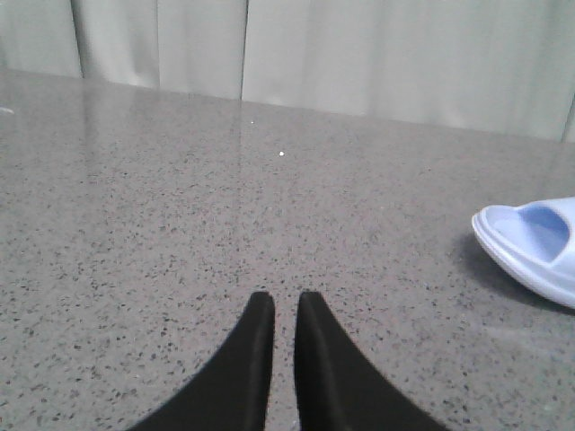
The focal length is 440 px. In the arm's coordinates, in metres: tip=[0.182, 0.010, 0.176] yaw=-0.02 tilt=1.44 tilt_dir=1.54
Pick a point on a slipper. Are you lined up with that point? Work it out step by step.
Slipper: at (530, 238)
Spot straight below the gripper: below the image
Error right in the image ≈ 0.172 m
Error up in the image ≈ 0.162 m
Image right, in the arm's axes = (cos(yaw), sin(yaw)) = (cos(-0.02), sin(-0.02)) = (1.000, -0.020)
Image up, in the arm's axes = (-sin(yaw), cos(yaw)) = (0.020, 1.000)
Move = error right × image right + error up × image up = 0.172 × (1.000, -0.020) + 0.162 × (0.020, 1.000) = (0.175, 0.159) m
New position = tip + move = (0.182, 0.010) + (0.175, 0.159) = (0.357, 0.169) m
Distance to move = √(0.175² + 0.159²) = 0.236 m
Lined up (within 0.02 m)? 0.236 ≥ 0.02, so no
